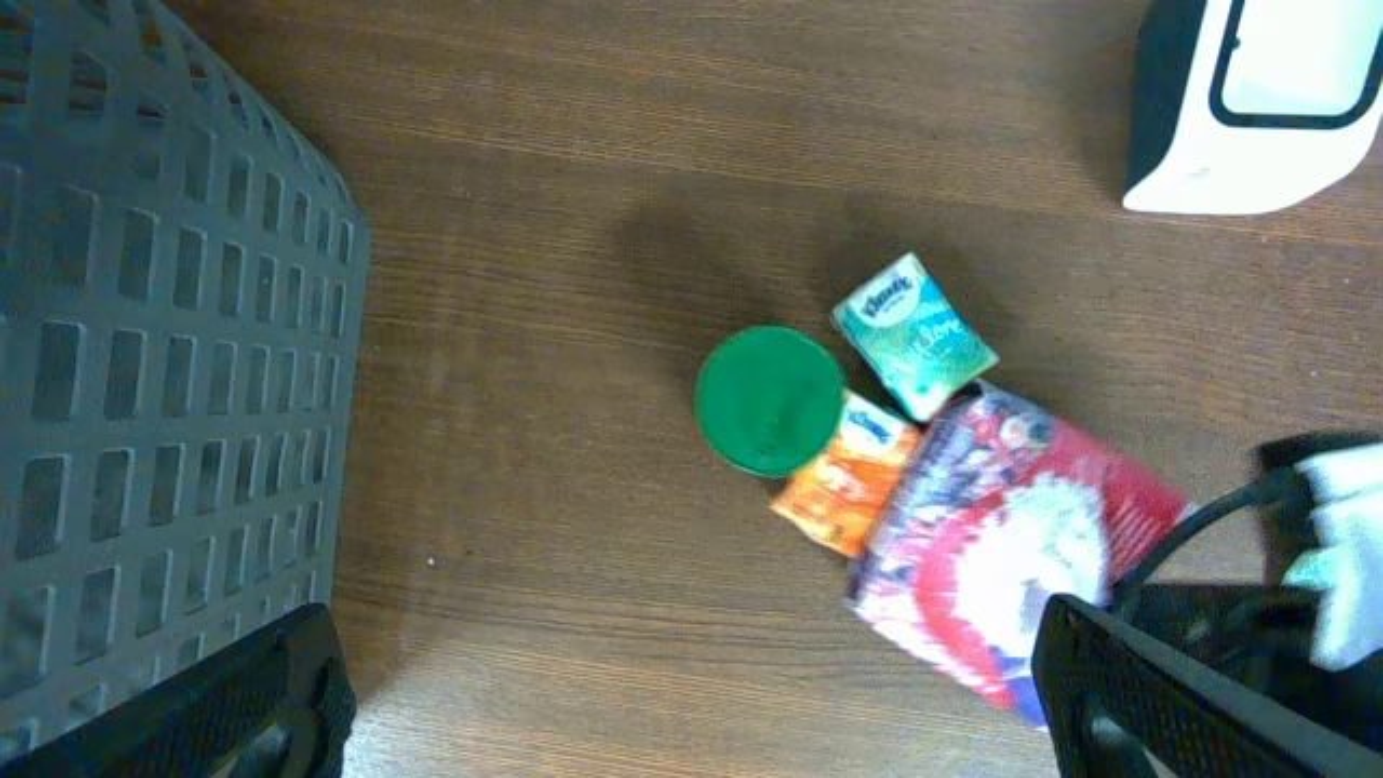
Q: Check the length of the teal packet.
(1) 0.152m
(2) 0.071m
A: 2
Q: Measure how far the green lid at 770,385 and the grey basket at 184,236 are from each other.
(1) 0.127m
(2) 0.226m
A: 2
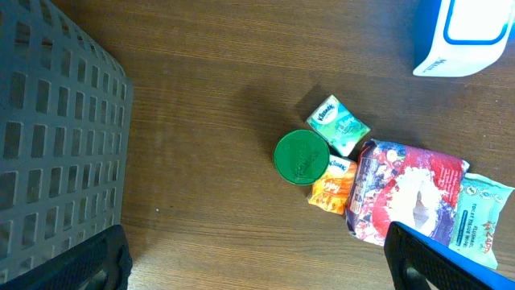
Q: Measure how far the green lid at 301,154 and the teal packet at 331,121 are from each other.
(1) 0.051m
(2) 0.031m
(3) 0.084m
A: 3
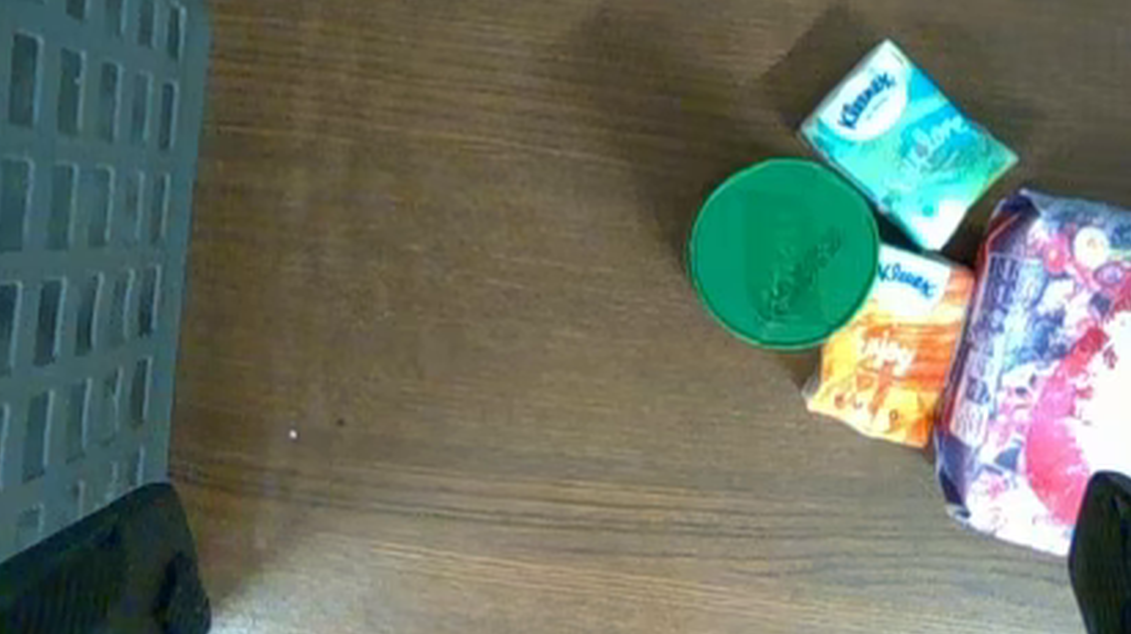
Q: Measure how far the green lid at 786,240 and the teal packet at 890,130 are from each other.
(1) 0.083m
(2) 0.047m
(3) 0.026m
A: 1
